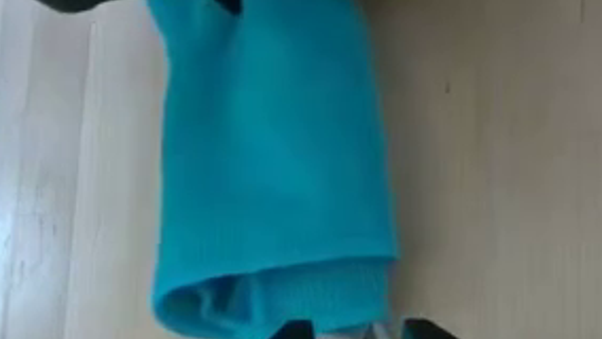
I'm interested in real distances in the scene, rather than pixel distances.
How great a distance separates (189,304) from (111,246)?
10.0 cm

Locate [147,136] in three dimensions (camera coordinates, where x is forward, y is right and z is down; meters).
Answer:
(0.282, -0.063, -0.013)

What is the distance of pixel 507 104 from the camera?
19.4 cm

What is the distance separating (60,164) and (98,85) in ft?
0.135

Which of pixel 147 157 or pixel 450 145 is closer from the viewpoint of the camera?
pixel 450 145

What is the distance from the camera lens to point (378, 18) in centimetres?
22.6

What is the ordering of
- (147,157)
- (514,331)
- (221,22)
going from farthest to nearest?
1. (147,157)
2. (221,22)
3. (514,331)

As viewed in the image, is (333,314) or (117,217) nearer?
(333,314)

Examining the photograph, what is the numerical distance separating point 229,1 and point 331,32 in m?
0.032

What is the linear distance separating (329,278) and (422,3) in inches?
3.66

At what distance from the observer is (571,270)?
17.4 centimetres

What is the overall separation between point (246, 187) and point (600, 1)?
105mm

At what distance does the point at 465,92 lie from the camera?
0.663 feet

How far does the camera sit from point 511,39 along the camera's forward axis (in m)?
0.197

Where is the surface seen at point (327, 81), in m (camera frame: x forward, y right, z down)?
(0.192, 0.007, -0.024)

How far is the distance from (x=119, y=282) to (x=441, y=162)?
0.145 metres

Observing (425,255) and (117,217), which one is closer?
(425,255)

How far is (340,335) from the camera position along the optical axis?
0.680 ft

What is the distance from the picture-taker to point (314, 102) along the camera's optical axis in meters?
0.189

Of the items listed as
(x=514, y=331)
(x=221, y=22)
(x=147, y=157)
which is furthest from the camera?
(x=147, y=157)

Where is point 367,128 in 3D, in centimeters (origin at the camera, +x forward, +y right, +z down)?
(19.1, 1.8, -1.1)

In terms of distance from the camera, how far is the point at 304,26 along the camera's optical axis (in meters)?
0.198

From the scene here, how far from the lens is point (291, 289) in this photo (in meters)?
0.181
